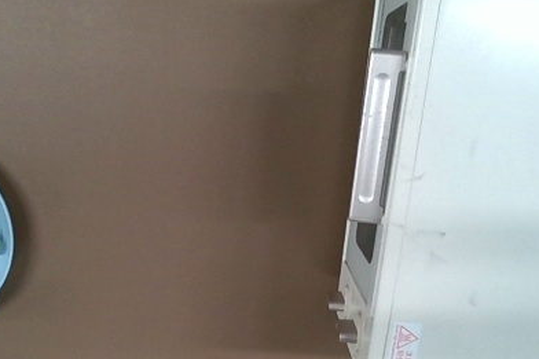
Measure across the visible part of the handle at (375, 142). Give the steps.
Real size ≈ 13.0 cm
Endpoints: (364, 220), (388, 52)
Size in the image = sqrt((388 - 364)^2 + (220 - 52)^2) = 170 px
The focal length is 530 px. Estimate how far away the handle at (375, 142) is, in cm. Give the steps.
Distance from the camera = focal length * real size / size in the image = 530 * 13.0 / 170 = 40.5 cm
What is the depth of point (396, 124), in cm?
40.4
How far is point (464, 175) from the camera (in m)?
0.401
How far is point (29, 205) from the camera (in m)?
0.616
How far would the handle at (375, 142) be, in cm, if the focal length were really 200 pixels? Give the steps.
Distance from the camera = focal length * real size / size in the image = 200 * 13.0 / 170 = 15.3 cm
